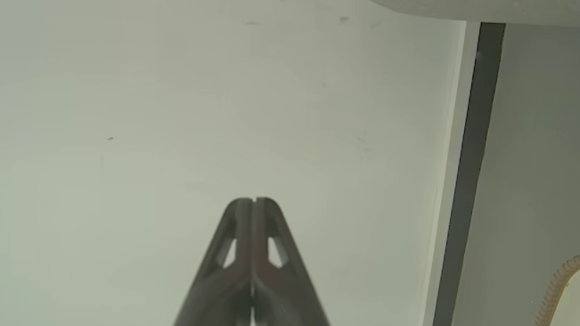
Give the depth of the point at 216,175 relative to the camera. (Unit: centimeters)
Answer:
Approx. 68.2 cm.
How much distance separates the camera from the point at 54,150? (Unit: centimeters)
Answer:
Approx. 62.2 cm.
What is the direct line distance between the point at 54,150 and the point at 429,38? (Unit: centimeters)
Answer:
Approx. 56.8 cm.
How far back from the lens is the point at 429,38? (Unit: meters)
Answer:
Approx. 0.668 m.
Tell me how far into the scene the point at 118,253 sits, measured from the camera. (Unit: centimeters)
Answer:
Approx. 69.8 cm.
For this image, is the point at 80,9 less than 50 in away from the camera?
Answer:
Yes.
